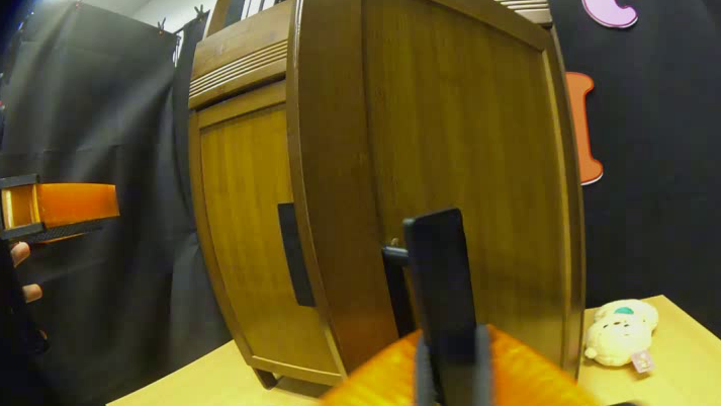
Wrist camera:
Q1. Please identify which of the plush toy at pixel (620, 331) and the point at (570, 209) is nearest the camera.
A1. point at (570, 209)

Q2. Which is nearest the camera out of the point at (342, 59) and the point at (515, 125)?
A2. point at (342, 59)

Q3. Please tell me the depth of the point at (644, 344) as seen from the camera. (in m) Just the number.
A3. 0.377

Q4. Find the distance between the point at (441, 236) and the camera. (in m) Just the number.
A4. 0.121

Q5. Report the point-to-point distance between the point at (515, 125) and the plush toy at pixel (620, 331). (in m) Just the number.
A5. 0.544

Q6. How far does the camera sit from the point at (205, 99) (m)? Just the number.
A6. 0.470

Q7. Quick one: depth of the point at (662, 149) (m)? Just the number.
A7. 0.553

